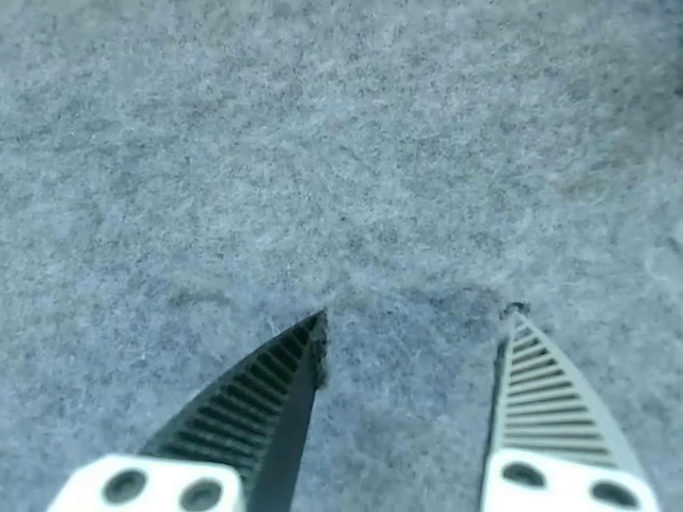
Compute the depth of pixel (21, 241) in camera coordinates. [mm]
The distance between the lens and pixel (21, 241) is 169 mm.
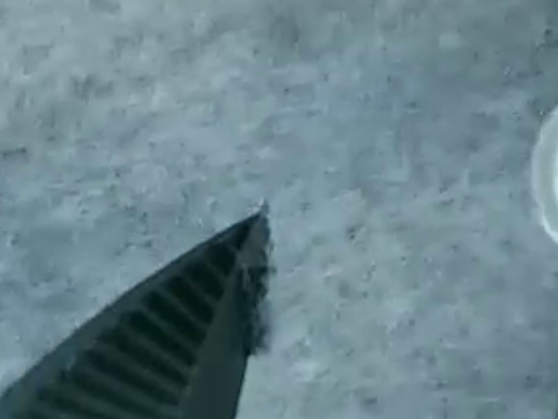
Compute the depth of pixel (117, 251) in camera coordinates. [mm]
The distance between the lens and pixel (117, 251) is 169 mm.
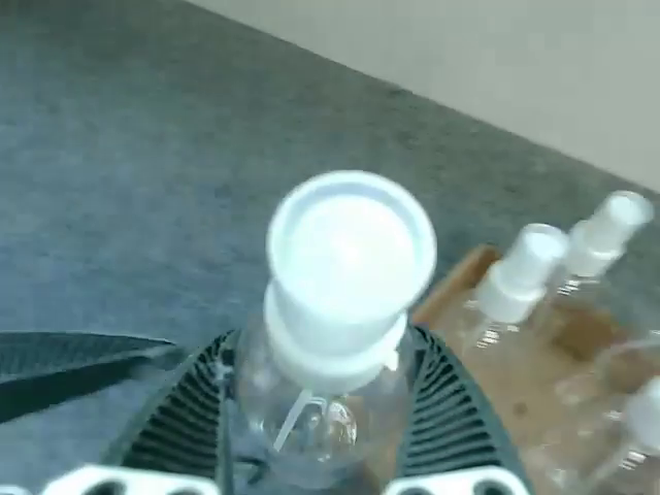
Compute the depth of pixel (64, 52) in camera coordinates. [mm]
The distance between the lens and pixel (64, 52) is 469 mm.
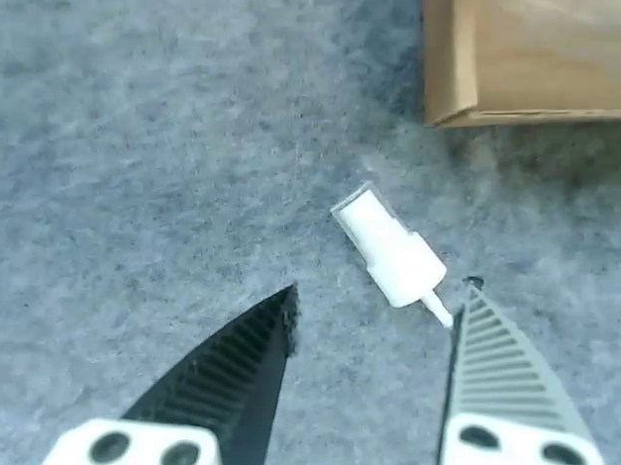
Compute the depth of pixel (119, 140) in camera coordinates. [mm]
The distance between the lens and pixel (119, 140) is 163 mm.
